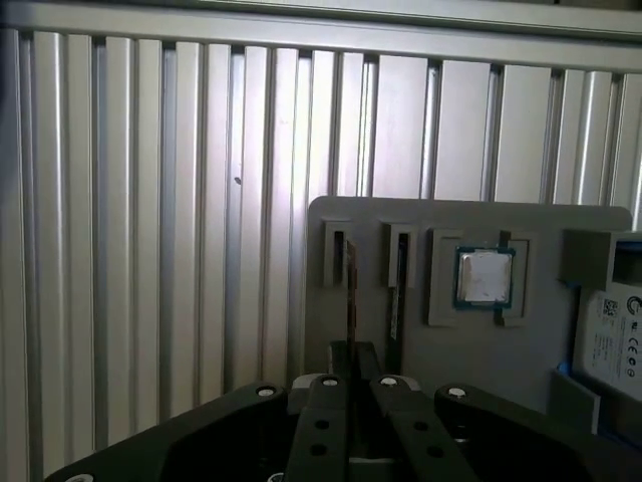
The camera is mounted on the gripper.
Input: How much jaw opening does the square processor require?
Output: Approximately 0.034 m.
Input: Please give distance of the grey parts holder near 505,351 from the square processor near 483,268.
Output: Approximately 0.061 m.
